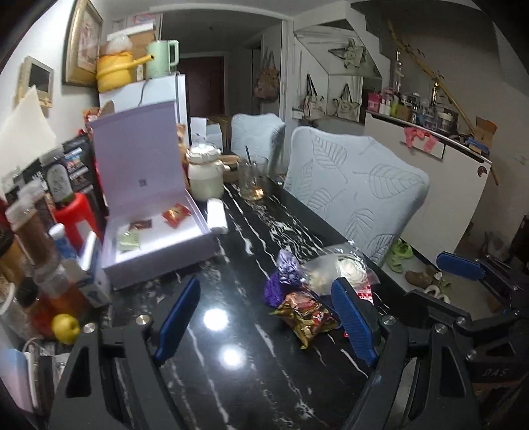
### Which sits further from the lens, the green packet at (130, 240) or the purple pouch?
green packet

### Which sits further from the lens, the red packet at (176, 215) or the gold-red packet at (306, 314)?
red packet

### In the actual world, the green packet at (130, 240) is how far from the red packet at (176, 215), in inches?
5.1

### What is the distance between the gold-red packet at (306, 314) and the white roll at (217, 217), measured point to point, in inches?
12.0

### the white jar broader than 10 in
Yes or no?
no

